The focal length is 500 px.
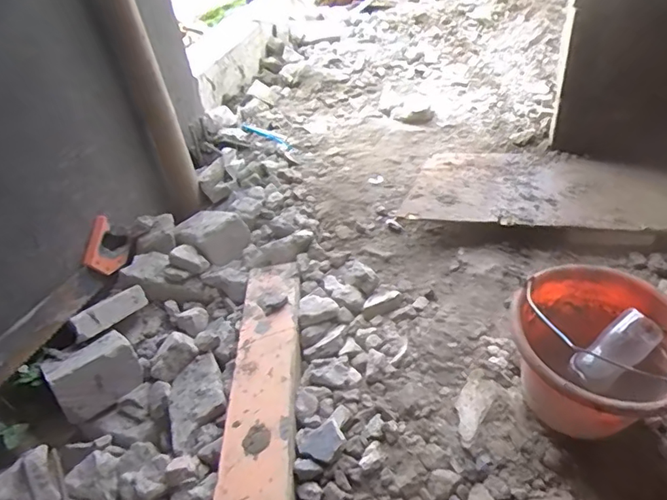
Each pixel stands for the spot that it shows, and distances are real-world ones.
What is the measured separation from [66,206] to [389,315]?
2.189 feet

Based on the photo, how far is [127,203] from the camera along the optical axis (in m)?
1.247

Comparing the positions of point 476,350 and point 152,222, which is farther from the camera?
point 152,222

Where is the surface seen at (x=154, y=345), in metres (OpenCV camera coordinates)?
(-0.358, 0.192, 1.026)

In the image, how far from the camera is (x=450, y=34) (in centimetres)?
171.5

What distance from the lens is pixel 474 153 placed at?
49.58 inches

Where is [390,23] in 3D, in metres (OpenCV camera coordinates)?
(0.208, -0.821, 1.827)

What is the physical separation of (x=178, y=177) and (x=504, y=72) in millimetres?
1004

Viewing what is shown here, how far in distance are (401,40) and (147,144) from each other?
99.6cm

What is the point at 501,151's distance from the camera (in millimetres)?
1240

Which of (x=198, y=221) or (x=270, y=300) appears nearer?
(x=270, y=300)

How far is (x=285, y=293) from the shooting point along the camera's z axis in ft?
3.461

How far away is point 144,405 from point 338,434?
1.187 ft

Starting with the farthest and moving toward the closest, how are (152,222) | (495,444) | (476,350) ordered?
(152,222) > (476,350) > (495,444)

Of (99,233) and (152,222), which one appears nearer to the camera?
(99,233)

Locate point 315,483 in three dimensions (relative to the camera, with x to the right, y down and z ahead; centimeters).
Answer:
(-2.7, 35.0, 75.8)

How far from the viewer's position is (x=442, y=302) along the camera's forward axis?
957 millimetres

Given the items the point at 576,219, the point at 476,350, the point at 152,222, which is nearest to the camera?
the point at 476,350

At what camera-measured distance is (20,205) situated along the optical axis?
90.9cm

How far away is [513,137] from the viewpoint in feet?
4.049

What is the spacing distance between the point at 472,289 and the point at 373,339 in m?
0.212

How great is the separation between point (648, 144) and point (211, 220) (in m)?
1.024

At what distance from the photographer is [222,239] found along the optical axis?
1.146 m
